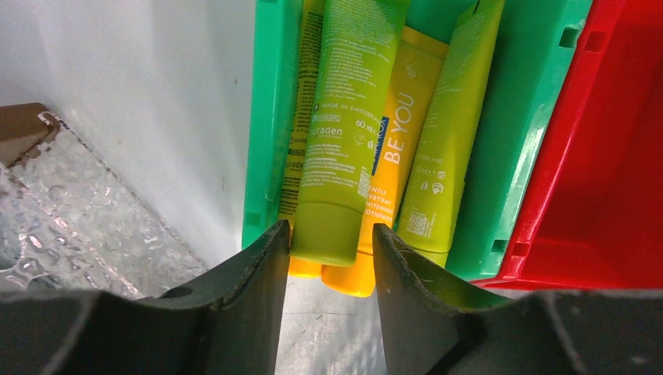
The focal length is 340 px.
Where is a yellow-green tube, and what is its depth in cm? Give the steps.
Pixel: (435, 183)
Edges: (425, 122), (474, 133)
Size in the image = sqrt((474 - 425)^2 + (133 - 122)^2) = 50 px
True size: about 2.4 cm
Depth = focal length * true size / size in the image = 340 * 2.4 / 50 = 16.3 cm
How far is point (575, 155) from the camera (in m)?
0.22
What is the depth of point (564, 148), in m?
0.14
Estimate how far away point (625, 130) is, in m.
0.21
